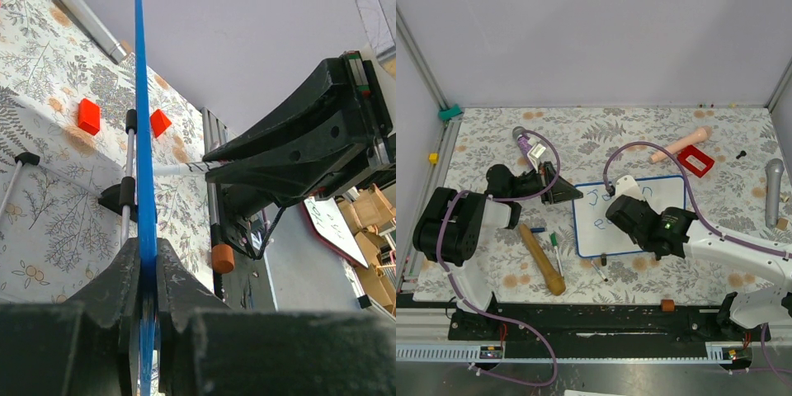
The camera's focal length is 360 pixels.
**Question:** depth from camera for pixel 395,266
In inches, please. Use a full sentence.
**Answer:** Judging by eye, pixel 395,266 is 133.4 inches from the camera.

**Question:** what depth is pixel 17,170 at
In inches, please. Use a full sentence.
**Answer:** From where the picture was taken, pixel 17,170 is about 12.6 inches away.

**Question:** Need depth of pixel 349,18 from the camera. In inches, please. Use a full sentence.
**Answer:** The depth of pixel 349,18 is 29.1 inches.

**Question:** If you measured straight from pixel 395,266 to pixel 17,170 with a ruler, what would you get? In inches, please. Use a full sentence.
**Answer:** The actual distance between pixel 395,266 and pixel 17,170 is close to 144.7 inches.

**Question:** Guess how far pixel 5,58 is from the lens. In inches, please. Use a full sentence.
**Answer:** The scene depth at pixel 5,58 is 15.8 inches.

**Question:** How far is pixel 273,314 from me, looking through this camera? In inches, please. Use a full sentence.
**Answer:** In camera coordinates, pixel 273,314 has a depth of 1.4 inches.

